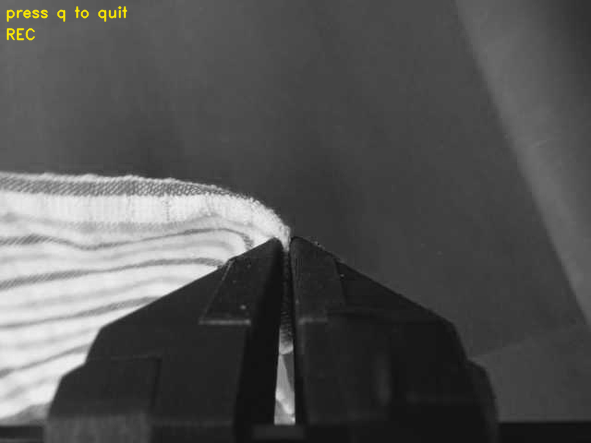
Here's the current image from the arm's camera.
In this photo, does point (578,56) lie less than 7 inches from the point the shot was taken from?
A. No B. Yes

A

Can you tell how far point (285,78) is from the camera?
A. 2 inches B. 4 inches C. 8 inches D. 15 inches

D

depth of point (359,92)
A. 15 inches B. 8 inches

A

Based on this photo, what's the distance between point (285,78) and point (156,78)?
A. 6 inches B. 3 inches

B

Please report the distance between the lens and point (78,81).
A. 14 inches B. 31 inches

A

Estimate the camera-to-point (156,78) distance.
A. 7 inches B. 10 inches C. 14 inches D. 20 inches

C

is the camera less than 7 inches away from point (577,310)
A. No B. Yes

A

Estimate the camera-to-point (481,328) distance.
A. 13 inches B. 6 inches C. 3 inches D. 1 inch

A

